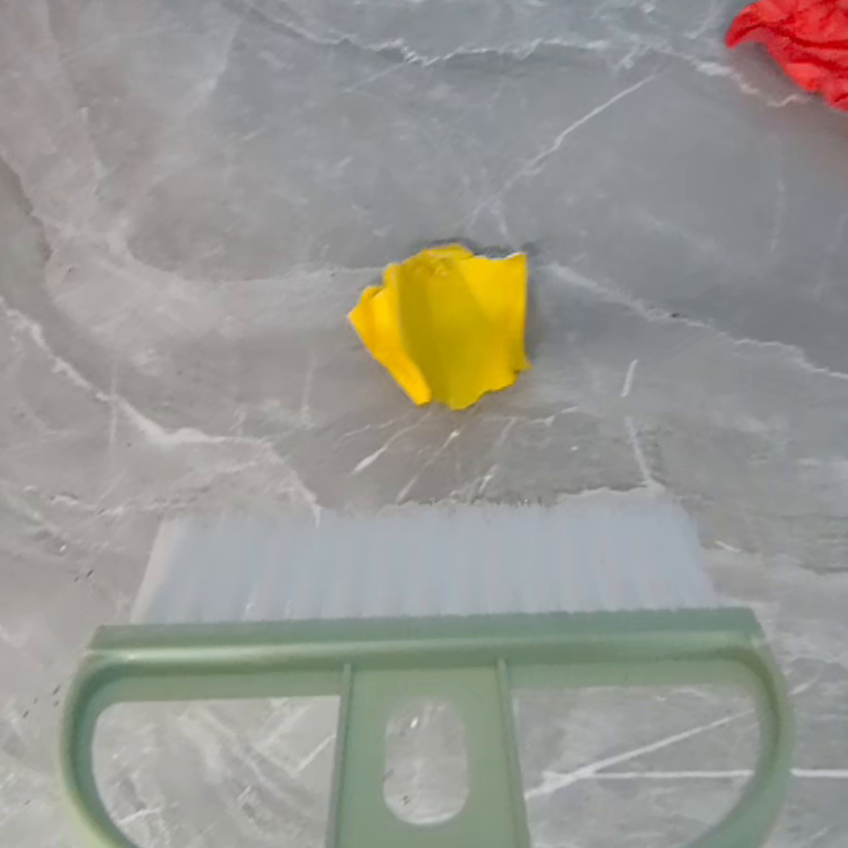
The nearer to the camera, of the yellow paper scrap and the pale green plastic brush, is the pale green plastic brush.
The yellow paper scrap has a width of 5 cm.
